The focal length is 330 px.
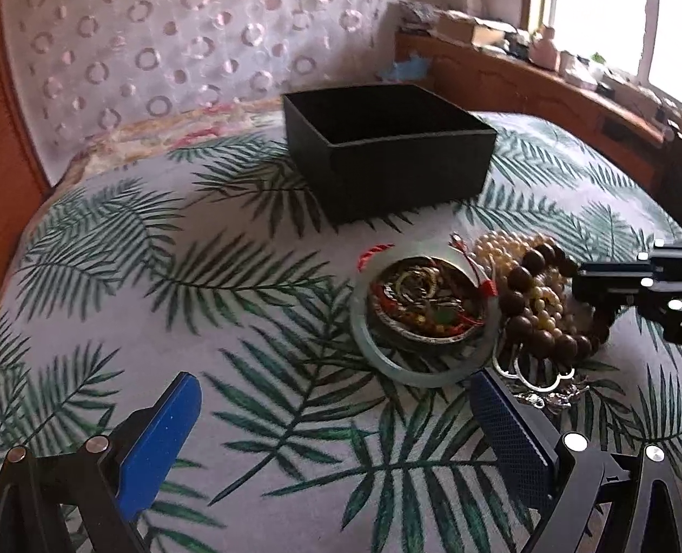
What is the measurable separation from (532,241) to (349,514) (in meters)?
0.19

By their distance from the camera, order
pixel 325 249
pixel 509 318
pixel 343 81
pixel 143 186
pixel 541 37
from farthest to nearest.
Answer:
pixel 343 81 → pixel 541 37 → pixel 143 186 → pixel 325 249 → pixel 509 318

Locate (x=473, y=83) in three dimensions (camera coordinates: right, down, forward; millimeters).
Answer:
(699, -1015, 1435)

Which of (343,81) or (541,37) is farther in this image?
(343,81)

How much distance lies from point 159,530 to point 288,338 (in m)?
0.11

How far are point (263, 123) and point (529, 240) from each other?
1099mm

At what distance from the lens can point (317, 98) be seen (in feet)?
0.85

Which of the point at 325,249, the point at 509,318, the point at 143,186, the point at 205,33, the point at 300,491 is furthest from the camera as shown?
the point at 205,33

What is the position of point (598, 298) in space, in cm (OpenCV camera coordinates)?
(15.0, 1.2, 15.0)

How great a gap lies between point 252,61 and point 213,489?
2.13 meters

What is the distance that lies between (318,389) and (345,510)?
54mm

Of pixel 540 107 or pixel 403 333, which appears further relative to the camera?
pixel 540 107

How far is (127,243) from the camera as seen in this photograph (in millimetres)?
206

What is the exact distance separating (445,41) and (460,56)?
16.7 cm

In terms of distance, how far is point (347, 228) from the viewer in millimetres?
212

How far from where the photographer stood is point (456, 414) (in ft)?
0.42

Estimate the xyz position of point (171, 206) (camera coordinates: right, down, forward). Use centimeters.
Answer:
(-13.4, -5.6, 23.6)

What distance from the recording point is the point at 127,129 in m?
1.06

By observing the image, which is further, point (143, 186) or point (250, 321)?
point (143, 186)

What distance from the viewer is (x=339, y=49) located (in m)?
1.76

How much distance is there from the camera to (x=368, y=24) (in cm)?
168.9

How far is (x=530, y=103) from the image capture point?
1175 mm

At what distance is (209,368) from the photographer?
0.14 meters
